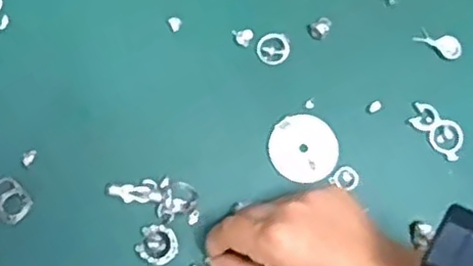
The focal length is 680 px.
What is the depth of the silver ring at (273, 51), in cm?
44.6
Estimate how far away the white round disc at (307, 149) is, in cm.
43.4
